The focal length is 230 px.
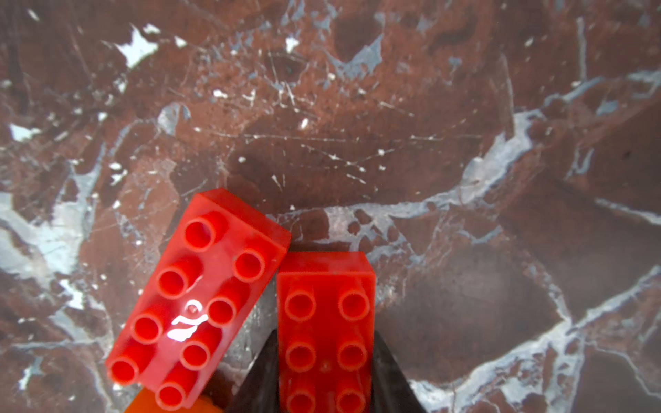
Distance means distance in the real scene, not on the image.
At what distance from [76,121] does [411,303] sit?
140mm

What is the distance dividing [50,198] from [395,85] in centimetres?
13.1

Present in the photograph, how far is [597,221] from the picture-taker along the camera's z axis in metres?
0.09

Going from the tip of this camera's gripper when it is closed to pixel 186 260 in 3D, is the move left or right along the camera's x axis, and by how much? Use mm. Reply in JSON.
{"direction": "left", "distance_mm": 39}

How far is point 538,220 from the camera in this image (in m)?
0.09

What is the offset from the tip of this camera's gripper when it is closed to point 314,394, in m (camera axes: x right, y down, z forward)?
(-0.001, 0.006, -0.019)

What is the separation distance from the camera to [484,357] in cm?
10.3

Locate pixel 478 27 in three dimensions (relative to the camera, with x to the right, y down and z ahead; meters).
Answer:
(0.055, -0.059, 0.081)

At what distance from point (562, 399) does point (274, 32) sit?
0.19 metres

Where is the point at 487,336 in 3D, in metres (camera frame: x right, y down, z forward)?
(0.072, 0.052, 0.101)

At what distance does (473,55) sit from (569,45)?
0.04 m

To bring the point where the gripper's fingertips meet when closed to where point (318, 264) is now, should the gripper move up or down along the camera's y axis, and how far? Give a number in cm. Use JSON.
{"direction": "up", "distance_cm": 3.3}

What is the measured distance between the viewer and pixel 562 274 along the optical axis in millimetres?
98

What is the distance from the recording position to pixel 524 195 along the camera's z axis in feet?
0.30

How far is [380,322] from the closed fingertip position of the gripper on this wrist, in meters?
0.03

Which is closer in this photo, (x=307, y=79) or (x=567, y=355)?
(x=307, y=79)

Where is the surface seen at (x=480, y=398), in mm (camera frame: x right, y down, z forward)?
(73, 82, 106)

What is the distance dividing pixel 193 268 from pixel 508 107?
120mm

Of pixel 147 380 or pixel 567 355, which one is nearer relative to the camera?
pixel 147 380

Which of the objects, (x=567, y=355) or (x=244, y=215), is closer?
(x=244, y=215)

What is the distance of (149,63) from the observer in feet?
0.26

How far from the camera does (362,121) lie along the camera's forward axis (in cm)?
8.5

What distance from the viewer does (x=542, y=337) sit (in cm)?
10.2

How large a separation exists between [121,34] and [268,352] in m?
0.11

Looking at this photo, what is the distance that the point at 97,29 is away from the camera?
0.253 ft
